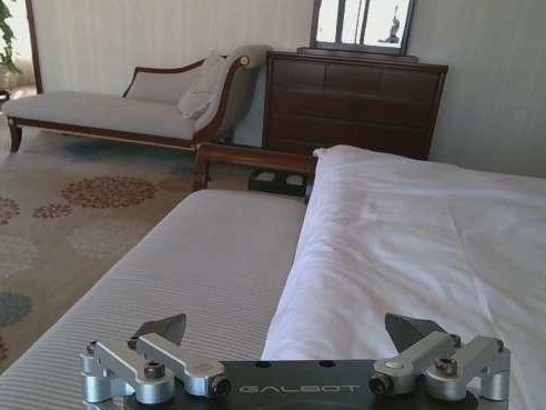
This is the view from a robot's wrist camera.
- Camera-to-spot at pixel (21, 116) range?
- 3.20 meters
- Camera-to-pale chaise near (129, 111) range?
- 3.13 meters
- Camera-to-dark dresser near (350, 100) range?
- 2.97 meters
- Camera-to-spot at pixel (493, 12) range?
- 3.06 meters
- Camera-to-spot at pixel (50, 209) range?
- 2.41 meters
